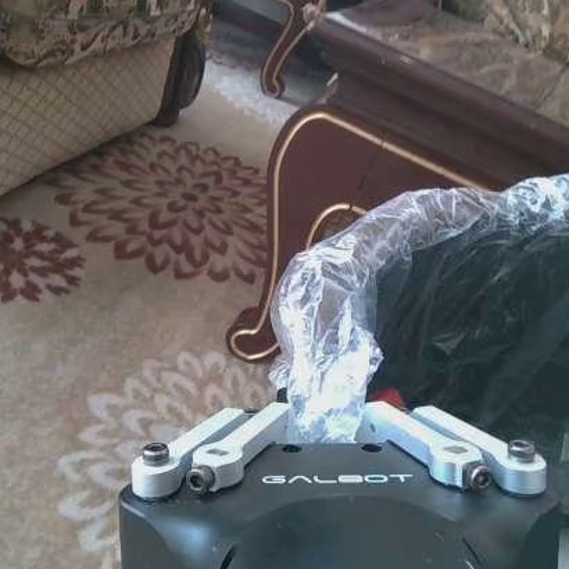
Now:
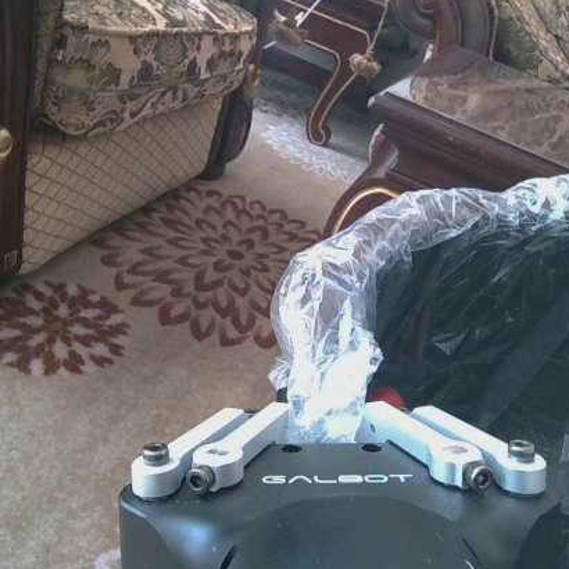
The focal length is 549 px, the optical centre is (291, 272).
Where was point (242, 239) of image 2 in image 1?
[196, 183]
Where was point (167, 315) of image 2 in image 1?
[122, 251]
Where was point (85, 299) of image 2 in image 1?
[40, 234]
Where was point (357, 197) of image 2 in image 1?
[298, 125]
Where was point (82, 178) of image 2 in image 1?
[34, 112]
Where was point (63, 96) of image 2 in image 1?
[11, 23]
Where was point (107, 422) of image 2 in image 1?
[66, 344]
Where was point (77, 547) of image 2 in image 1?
[40, 451]
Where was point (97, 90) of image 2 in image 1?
[47, 19]
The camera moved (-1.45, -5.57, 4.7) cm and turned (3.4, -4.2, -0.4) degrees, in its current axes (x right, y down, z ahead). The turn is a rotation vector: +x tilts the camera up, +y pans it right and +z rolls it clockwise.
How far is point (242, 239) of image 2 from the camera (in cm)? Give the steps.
Match in image 1: (196, 183)
Lens distortion: small
With the camera's turn undone = (196, 183) rotated by (-3.4, 4.2, 0.4) degrees = (238, 216)
Disparity in y = 216 - 239 = -23 px
Pixels from centre = 216 - 272 = -56 px
Depth = (focal length * move down - pixels from centre * move ahead) / disparity = (549 * (-5.57) - (-56) * 4.7) / (-23) = (-3057.93 - (-263.2)) / (-23) = -2794.73 / (-23) = 121.5 cm
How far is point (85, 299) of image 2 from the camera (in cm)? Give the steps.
Match in image 1: (40, 234)
Lens distortion: small
With the camera's turn undone = (40, 234) rotated by (-3.4, 4.2, 0.4) degrees = (88, 266)
Disparity in y = 266 - 299 = -33 px
Pixels from centre = 266 - 272 = -6 px
Depth = (focal length * move down - pixels from centre * move ahead) / disparity = (549 * (-5.57) - (-6) * 4.7) / (-33) = (-3057.93 - (-28.2)) / (-33) = -3029.73 / (-33) = 91.8 cm
